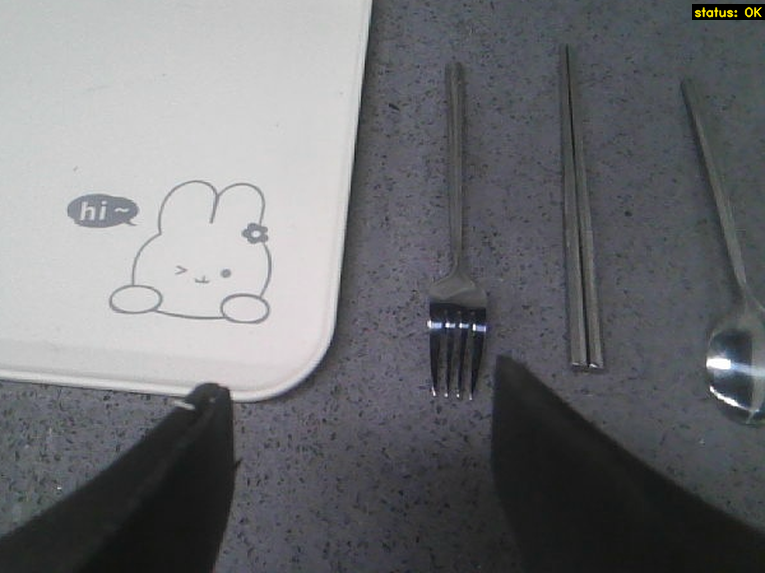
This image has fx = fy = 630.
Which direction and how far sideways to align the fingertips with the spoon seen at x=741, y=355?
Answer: 154 mm to the right
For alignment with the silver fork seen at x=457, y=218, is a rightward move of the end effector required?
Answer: yep
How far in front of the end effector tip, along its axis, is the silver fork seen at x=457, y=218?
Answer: 179 mm
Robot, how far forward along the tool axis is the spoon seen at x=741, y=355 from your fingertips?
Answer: 131 mm
